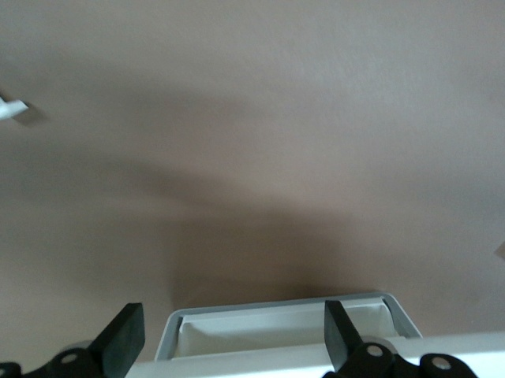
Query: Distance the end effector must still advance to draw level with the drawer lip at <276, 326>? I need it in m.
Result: Close to 0.204 m.
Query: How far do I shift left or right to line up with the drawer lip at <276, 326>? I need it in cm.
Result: That's 3.7 cm to the right.
